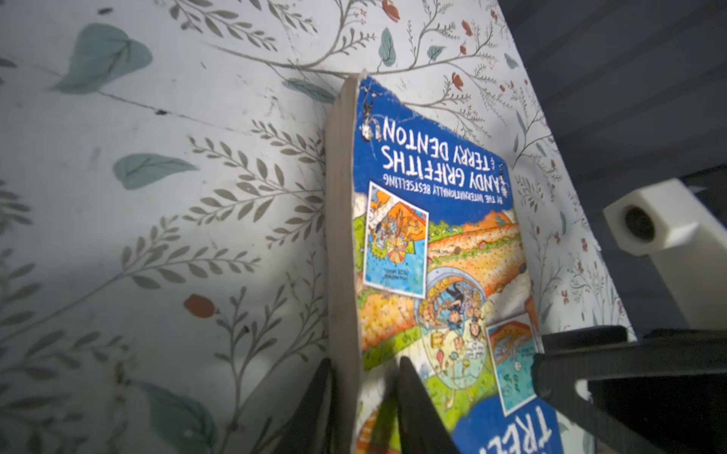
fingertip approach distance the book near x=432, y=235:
4.3cm.
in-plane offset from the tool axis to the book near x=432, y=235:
Right 3.4cm, up 3.0cm.
